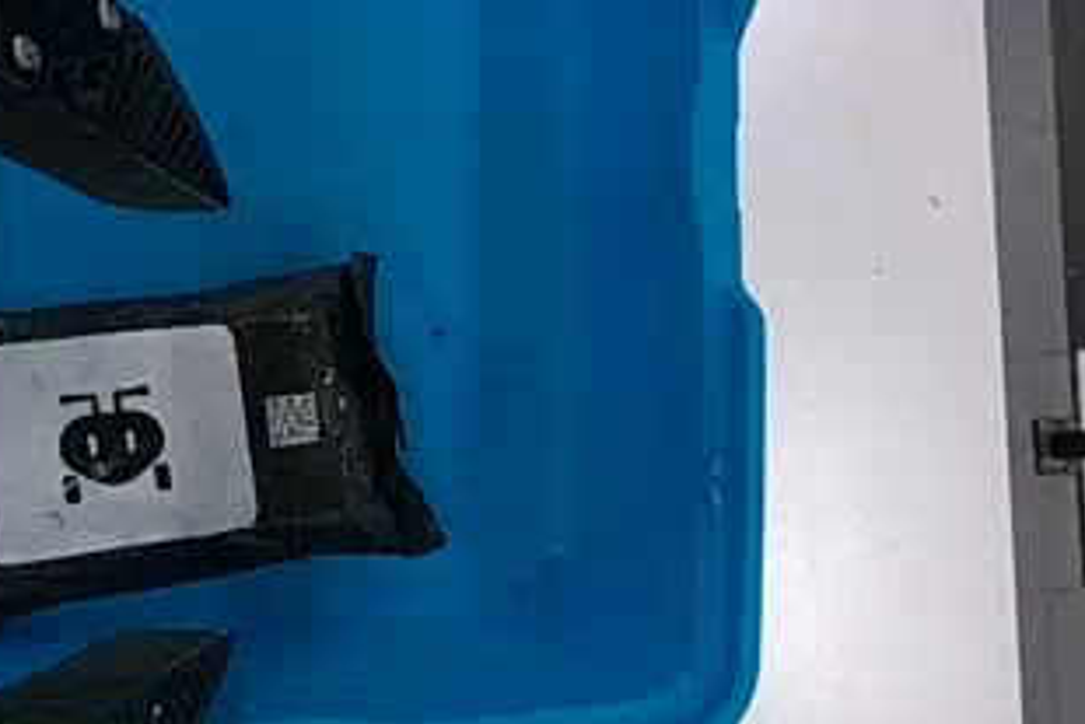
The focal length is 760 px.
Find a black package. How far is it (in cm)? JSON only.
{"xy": [145, 445], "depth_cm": 18.9}
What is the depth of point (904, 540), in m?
0.31
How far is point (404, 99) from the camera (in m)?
0.25
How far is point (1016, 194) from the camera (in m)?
1.39
